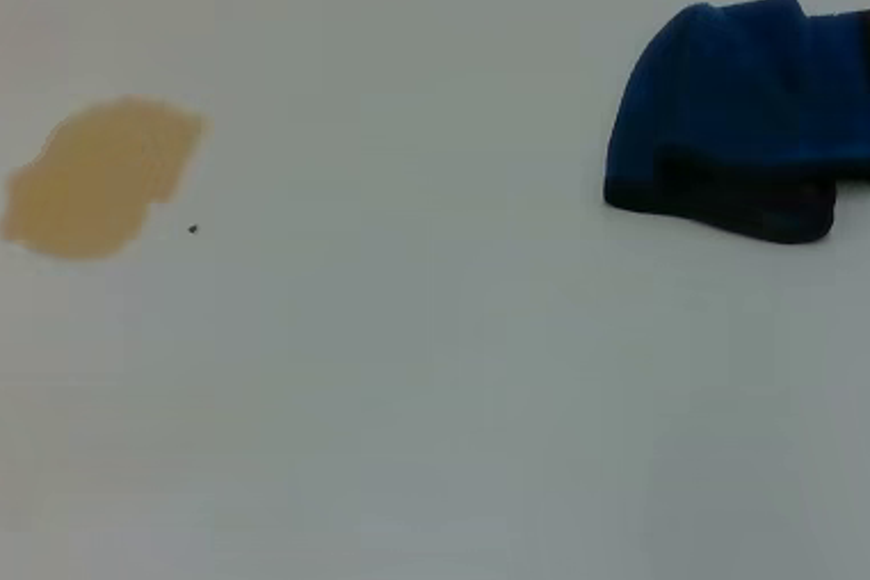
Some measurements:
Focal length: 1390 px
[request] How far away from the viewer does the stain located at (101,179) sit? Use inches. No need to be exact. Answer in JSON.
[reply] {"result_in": 25}
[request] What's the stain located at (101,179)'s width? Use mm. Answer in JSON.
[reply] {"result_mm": 96}
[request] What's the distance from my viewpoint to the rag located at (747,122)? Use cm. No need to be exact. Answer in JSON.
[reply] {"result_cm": 61}
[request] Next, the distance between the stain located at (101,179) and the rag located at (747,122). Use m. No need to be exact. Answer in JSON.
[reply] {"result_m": 0.29}
